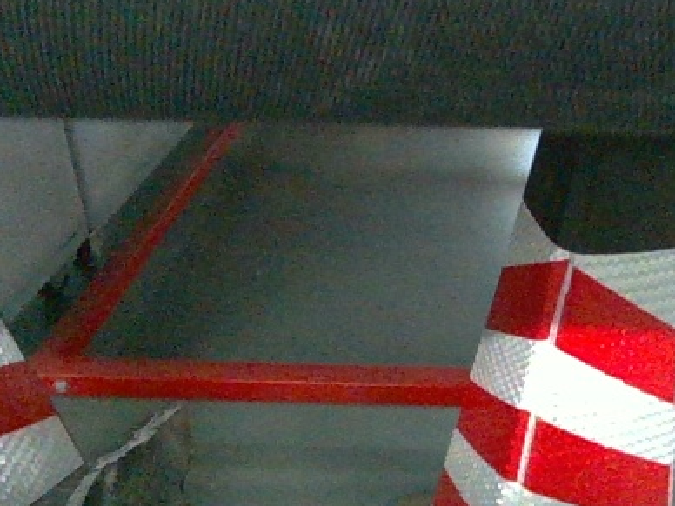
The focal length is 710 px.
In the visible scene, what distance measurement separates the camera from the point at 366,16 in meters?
0.123

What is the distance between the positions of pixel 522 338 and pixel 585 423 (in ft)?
0.275

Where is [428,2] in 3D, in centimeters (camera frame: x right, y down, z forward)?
(1.6, -4.2, 11.9)

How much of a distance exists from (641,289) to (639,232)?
0.045m

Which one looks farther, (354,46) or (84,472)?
(354,46)

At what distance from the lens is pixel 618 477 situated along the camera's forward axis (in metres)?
0.549

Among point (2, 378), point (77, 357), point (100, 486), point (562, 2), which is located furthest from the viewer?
point (77, 357)

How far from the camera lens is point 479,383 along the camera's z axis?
2.061ft

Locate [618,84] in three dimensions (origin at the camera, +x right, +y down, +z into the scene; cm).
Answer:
(5.2, -3.2, 12.8)

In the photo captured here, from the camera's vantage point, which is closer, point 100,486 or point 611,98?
point 100,486

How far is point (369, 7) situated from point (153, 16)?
3.7 cm

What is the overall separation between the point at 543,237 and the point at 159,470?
44.8cm

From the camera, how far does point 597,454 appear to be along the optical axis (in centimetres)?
53.9

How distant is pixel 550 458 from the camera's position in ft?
1.754

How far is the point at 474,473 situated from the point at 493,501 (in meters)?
0.052

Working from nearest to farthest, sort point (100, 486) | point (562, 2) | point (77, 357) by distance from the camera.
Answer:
point (100, 486), point (562, 2), point (77, 357)

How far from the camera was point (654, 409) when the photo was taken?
0.529m

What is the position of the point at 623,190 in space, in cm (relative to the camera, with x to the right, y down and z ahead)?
(19.5, -4.3, 46.3)

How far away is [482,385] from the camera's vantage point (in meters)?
0.615

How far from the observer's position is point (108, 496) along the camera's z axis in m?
0.082

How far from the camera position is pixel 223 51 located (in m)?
0.130

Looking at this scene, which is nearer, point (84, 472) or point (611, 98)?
point (84, 472)

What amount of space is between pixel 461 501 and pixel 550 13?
2.024 ft
